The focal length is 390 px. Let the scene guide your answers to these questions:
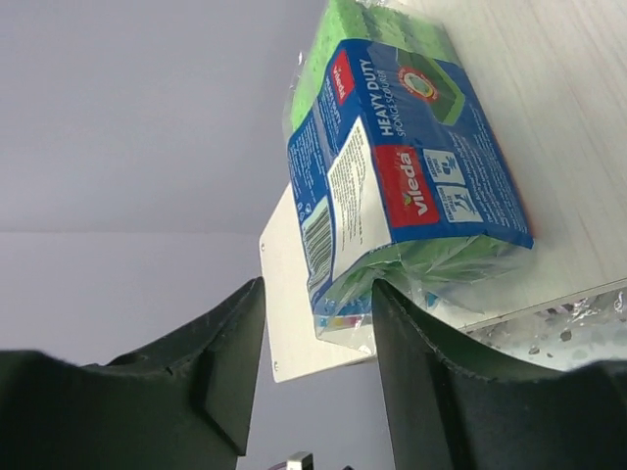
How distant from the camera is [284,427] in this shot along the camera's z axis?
0.834 metres

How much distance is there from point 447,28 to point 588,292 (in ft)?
0.447

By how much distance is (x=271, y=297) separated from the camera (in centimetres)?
49.6

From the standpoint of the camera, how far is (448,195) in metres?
0.128

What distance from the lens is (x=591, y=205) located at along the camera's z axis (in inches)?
4.86

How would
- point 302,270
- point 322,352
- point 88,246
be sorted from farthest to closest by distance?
1. point 88,246
2. point 302,270
3. point 322,352

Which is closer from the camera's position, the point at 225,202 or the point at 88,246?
the point at 225,202

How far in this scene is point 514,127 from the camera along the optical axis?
0.150 m

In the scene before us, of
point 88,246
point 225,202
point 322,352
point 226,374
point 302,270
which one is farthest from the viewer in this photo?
point 88,246

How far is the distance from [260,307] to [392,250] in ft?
0.164

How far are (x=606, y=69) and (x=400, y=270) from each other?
90mm

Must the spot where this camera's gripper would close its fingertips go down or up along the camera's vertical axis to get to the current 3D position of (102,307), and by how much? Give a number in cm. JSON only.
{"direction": "down", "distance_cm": 11.7}

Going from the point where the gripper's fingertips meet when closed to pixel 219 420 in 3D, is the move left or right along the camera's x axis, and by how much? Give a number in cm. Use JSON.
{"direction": "left", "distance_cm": 2.1}

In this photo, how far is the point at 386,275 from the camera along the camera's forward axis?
0.464 ft

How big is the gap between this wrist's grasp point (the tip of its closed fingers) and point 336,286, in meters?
0.007

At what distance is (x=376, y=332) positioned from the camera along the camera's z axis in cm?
13.7

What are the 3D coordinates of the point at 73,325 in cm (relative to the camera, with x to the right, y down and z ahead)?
(-48.2, 16.5, 74.2)

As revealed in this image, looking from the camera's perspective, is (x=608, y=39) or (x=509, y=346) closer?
(x=608, y=39)

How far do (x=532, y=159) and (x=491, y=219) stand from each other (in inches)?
1.34

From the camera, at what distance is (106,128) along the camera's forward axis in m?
0.487

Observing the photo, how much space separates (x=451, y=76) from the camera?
16.7 centimetres

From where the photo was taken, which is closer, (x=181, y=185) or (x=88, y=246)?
(x=181, y=185)

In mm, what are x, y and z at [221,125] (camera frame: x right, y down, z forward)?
(-128, -149, 496)

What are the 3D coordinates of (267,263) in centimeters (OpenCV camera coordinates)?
(-7.0, 3.0, 50.9)

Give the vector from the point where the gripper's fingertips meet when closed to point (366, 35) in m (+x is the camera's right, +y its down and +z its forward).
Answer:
(0.020, -0.103, 0.009)

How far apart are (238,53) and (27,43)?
0.620 ft

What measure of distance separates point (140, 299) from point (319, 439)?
495 mm
